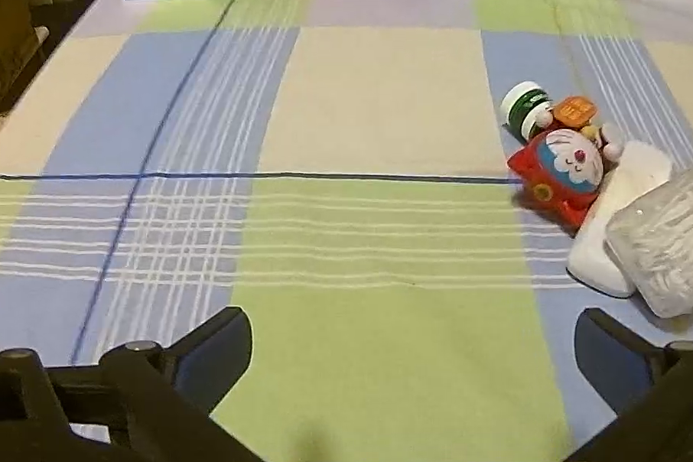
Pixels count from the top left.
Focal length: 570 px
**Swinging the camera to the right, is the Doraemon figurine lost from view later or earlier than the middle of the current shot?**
later

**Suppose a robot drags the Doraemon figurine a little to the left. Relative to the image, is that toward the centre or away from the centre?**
toward the centre

